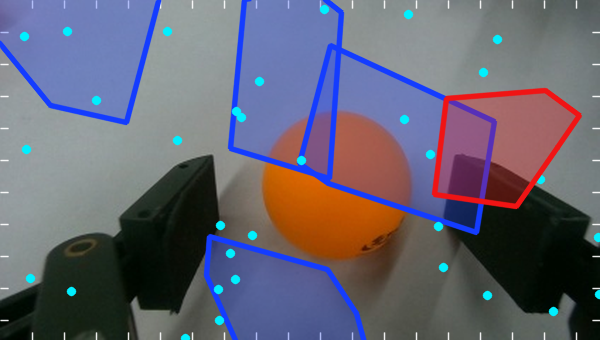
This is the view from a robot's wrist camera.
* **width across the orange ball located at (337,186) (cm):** 3.7
